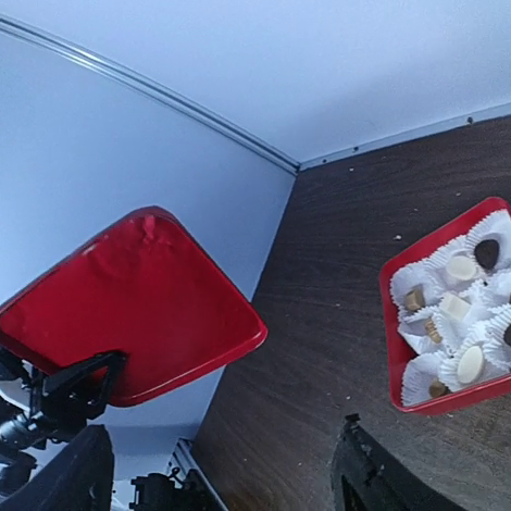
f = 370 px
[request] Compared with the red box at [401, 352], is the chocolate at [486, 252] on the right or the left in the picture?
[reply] right
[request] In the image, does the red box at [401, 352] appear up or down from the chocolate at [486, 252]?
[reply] down
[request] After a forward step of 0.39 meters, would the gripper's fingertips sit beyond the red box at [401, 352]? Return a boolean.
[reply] true
